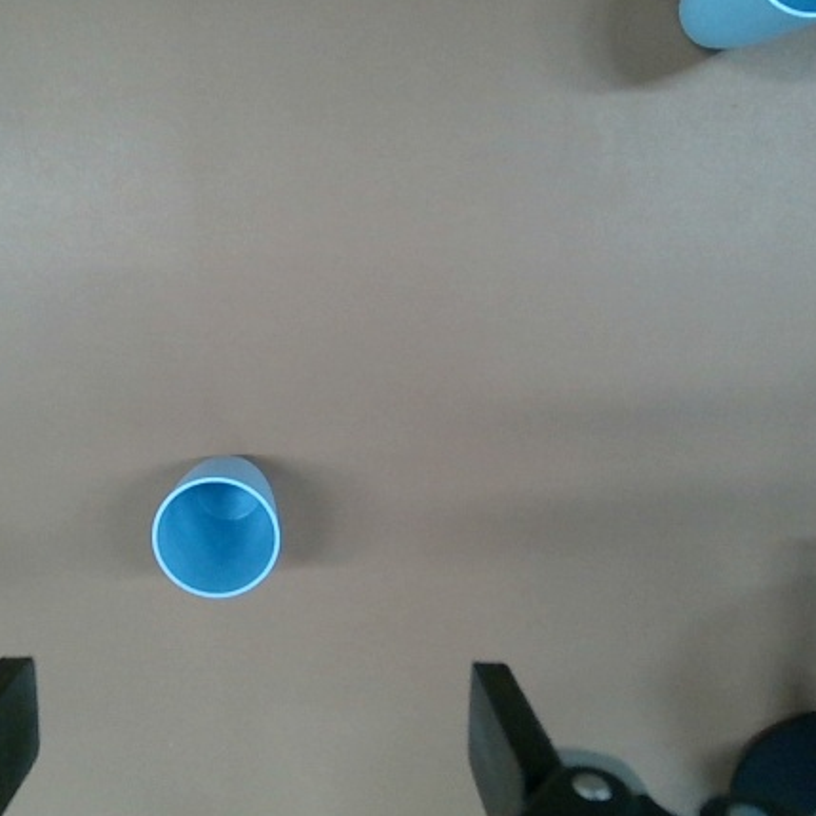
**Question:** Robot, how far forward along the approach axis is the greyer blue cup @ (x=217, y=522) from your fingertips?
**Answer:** 38.6cm.

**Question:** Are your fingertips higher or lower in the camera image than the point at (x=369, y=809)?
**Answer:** Higher.

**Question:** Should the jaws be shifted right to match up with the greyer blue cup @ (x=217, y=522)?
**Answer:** No.

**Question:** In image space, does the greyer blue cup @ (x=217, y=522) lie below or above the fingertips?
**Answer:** Above.

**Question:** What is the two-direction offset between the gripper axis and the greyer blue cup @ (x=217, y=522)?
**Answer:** Left: 5.4cm, then down: 6.8cm.

